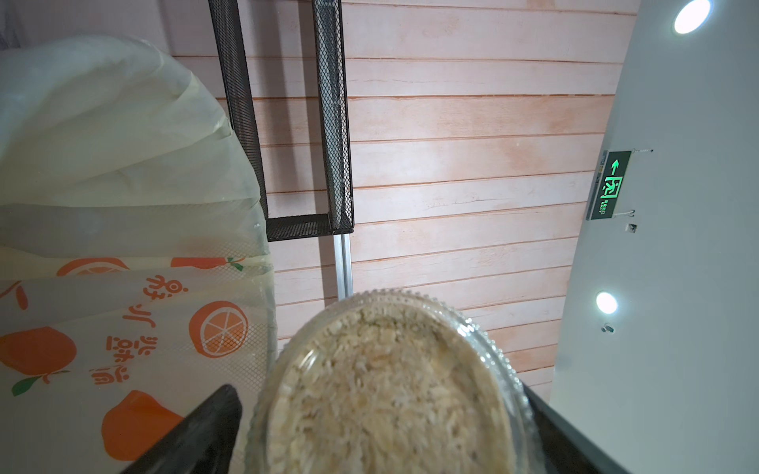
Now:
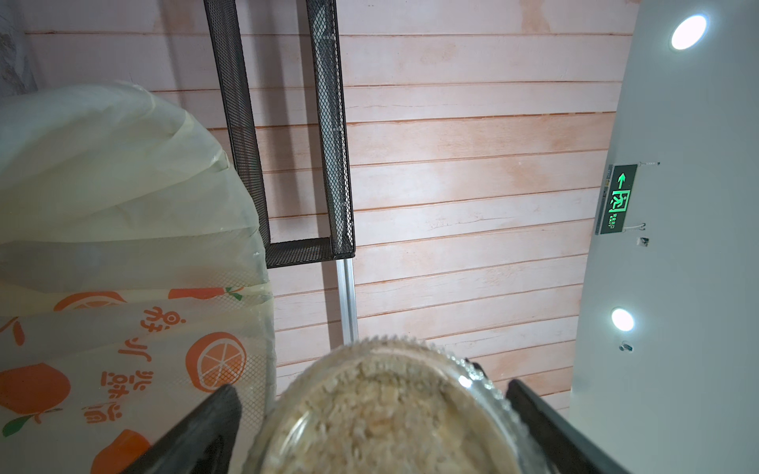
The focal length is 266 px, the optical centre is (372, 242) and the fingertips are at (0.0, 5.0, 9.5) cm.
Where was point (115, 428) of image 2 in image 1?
[123, 389]
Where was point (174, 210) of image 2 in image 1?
[176, 177]
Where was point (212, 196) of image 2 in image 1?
[214, 164]
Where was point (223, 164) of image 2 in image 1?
[226, 130]
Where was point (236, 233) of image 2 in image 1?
[237, 204]
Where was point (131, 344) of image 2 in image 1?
[135, 310]
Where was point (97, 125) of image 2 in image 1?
[111, 77]
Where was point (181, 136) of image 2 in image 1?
[186, 99]
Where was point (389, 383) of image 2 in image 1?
[387, 327]
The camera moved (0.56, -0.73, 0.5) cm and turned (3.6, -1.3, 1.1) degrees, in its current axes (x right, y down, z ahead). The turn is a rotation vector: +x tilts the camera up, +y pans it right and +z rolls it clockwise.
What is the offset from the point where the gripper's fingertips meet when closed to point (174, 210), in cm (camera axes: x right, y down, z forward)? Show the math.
In image 1: (176, 177)
Lens distortion: small
Without the rotation = (176, 177) rotated by (-3.6, 1.3, -1.1) degrees = (187, 199)
Shift in x = 187 - 174 = 13 px
Pixels from centre = 187 - 372 = -185 px
Depth = (focal length * move right - pixels from centre * move ahead) / shift = (266 * 0.56 - (-185) * 0.5) / 13 = (148.96 - (-92.5)) / 13 = 241.46 / 13 = 18.6 cm
Right of the camera = (x - centre x) * depth / focal length = (174 - 372) * 18.6 / 266 = -13.8 cm
Down from the camera = (y - centre y) * depth / focal length = (210 - 242) * 18.6 / 266 = -2.2 cm
From the fingertips = (right, down, depth) - fingertips = (-13.8, -2.2, 18.6) - (0.0, 5.0, 9.5) = (-13.8, -7.2, 9.1) cm
Would closing now pinch that exact spot? no
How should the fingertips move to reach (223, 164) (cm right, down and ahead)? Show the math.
In image 1: (226, 130)
Lens distortion: small
Without the rotation = (226, 130) rotated by (-3.6, 1.3, -1.1) degrees = (235, 153)
Shift in x = 235 - 223 = 12 px
Pixels from centre = 235 - 372 = -137 px
Depth = (focal length * move right - pixels from centre * move ahead) / shift = (266 * 0.56 - (-137) * 0.5) / 12 = (148.96 - (-68.5)) / 12 = 217.46 / 12 = 18.1 cm
Right of the camera: about -10.1 cm
Down from the camera: about -5.0 cm
From the fingertips = (right, down, depth) - fingertips = (-10.1, -5.0, 18.1) - (0.0, 5.0, 9.5) = (-10.1, -10.0, 8.6) cm
Would closing now pinch that exact spot? no
